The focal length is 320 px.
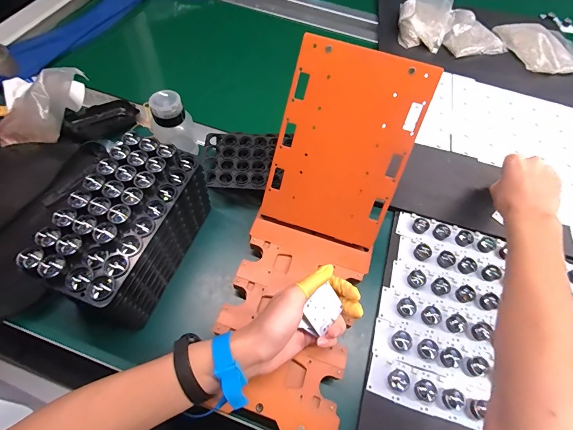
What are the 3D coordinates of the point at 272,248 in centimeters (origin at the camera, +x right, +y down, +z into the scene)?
(-1.9, 4.6, 43.4)

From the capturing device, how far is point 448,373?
40.3 cm

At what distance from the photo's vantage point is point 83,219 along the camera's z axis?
1.060 feet

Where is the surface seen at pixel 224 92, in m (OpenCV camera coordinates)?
(-0.202, -0.404, 1.020)

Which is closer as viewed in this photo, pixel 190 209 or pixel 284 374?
pixel 284 374

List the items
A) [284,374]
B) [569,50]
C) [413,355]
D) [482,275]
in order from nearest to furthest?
[284,374] → [413,355] → [482,275] → [569,50]

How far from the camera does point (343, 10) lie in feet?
2.571

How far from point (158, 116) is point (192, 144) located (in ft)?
0.327

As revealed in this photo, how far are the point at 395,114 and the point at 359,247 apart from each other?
0.181 meters

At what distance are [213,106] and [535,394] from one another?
3.420ft

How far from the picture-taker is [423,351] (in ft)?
1.342

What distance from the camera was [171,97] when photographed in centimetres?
44.3

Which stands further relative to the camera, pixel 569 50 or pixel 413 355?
pixel 569 50

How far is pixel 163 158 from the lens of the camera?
1.209ft

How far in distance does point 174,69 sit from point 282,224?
0.766 meters

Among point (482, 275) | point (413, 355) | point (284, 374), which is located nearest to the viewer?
point (284, 374)

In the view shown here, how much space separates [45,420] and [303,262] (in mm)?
304

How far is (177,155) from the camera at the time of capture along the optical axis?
38.3cm

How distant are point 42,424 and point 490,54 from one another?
98.9 centimetres

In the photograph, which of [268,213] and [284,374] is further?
[268,213]

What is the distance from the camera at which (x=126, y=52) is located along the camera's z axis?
801 mm

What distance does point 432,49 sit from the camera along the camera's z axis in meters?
0.713

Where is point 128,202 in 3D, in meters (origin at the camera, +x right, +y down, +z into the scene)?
(-0.169, -0.014, 0.338)
